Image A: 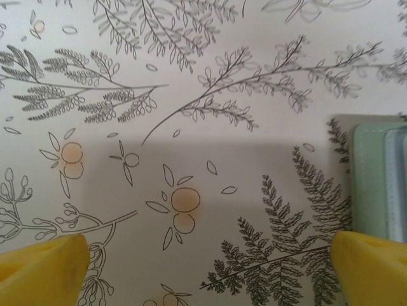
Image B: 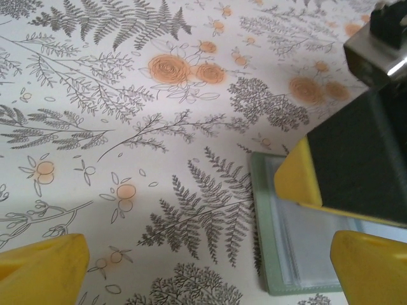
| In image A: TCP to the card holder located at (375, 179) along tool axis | 19 mm |
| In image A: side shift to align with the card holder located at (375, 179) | 69 mm to the right |
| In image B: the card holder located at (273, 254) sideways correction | 45 mm to the right |
